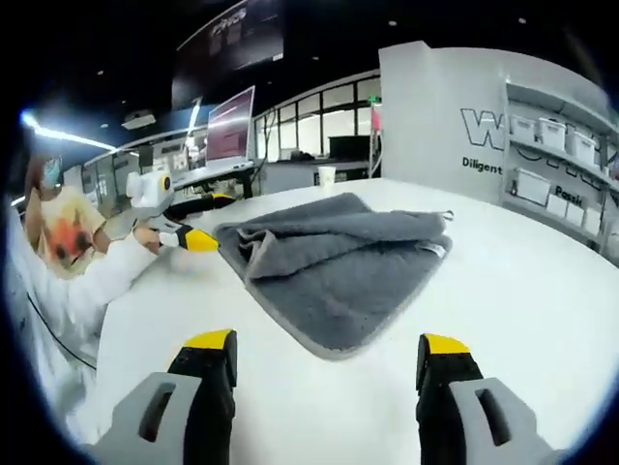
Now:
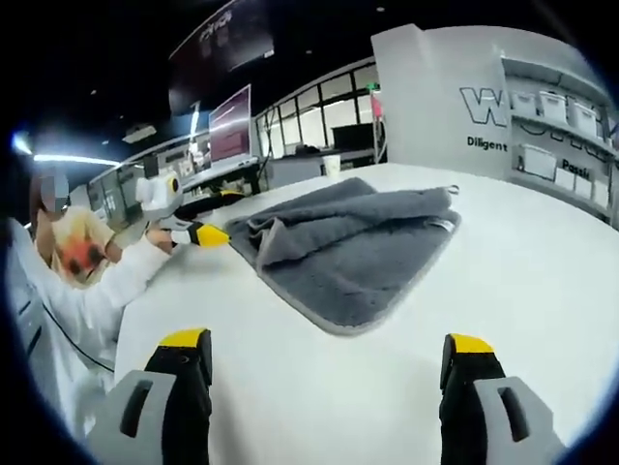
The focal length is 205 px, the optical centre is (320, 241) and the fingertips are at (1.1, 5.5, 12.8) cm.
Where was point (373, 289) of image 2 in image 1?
[362, 313]
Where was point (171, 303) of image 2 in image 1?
[156, 306]
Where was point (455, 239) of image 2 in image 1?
[445, 264]
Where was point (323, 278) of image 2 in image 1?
[312, 298]
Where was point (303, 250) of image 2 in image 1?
[293, 266]
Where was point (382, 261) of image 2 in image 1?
[372, 283]
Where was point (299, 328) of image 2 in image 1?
[286, 348]
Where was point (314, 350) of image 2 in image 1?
[301, 371]
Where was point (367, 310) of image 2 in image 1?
[355, 334]
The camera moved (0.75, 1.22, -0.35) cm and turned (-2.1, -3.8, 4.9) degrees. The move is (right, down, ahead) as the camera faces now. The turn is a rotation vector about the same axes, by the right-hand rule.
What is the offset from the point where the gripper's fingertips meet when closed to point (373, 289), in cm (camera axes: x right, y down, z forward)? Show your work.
Same point in image 1: (362, 313)
Lens distortion: too large to triangulate
Estimated depth ≈ 19.6 cm
Right of the camera ≈ 5.3 cm
Down from the camera ≈ 4.7 cm
Offset = (right, down, depth) - fingertips = (5.3, 4.7, 19.6) - (1.1, 5.5, 12.8) = (4.2, -0.8, 6.8) cm
Between the fingers? no
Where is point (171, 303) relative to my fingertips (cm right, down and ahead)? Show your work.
Same point in image 1: (156, 306)
Lens distortion: too large to triangulate
Estimated depth ≈ 21.3 cm
Right of the camera ≈ -19.9 cm
Down from the camera ≈ 8.3 cm
Offset = (right, down, depth) - fingertips = (-19.9, 8.3, 21.3) - (1.1, 5.5, 12.8) = (-21.0, 2.8, 8.5) cm
Between the fingers? no
